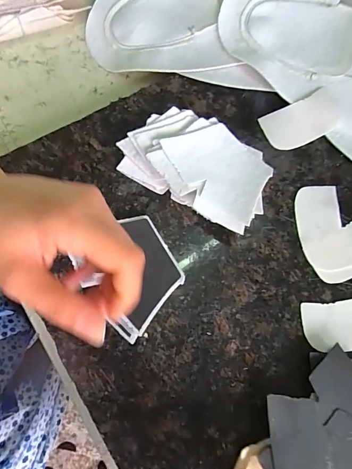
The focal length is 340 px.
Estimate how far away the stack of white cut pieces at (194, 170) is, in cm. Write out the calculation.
Endpoints: (121, 140), (262, 213)
Real size ≈ 15.2 cm
Size in pixels = √((262 − 121)² + (213 − 140)²) = 159 px
Distance = focal length × real size / size in pixels = 340 × 15.2 / 159 = 32.5 cm
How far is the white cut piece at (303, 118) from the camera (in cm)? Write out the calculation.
Endpoints: (267, 139), (337, 104)
Real size ≈ 8.2 cm
Size in pixels = √((337 − 267)² + (139 − 104)²) = 78 px
Distance = focal length × real size / size in pixels = 340 × 8.2 / 78 = 35.7 cm
